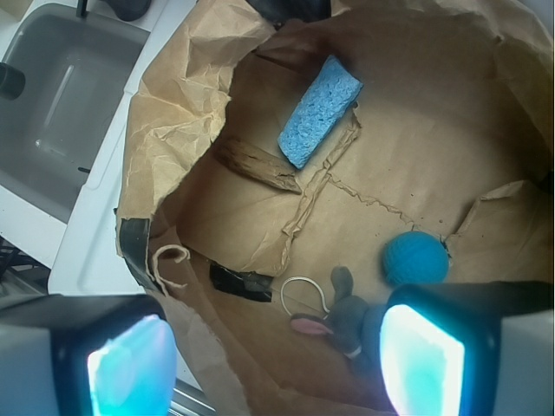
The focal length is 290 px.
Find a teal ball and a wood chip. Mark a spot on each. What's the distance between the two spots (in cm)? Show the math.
Teal ball: at (415, 258), depth ≈ 18.3 cm
Wood chip: at (257, 164), depth ≈ 20.0 cm
Difference across the image ≈ 12.2 cm
Depth difference = 20.0 − 18.3 = 1.7 cm
Distance = √(difference across the image² + depth difference²) = √(12.2² + 1.7²) = 12.3 cm
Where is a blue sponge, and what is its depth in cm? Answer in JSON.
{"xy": [319, 111], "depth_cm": 18.1}
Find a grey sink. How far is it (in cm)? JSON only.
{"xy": [61, 95], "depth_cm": 31.7}
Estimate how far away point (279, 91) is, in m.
0.21
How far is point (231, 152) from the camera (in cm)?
20.5
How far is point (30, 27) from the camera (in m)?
0.27
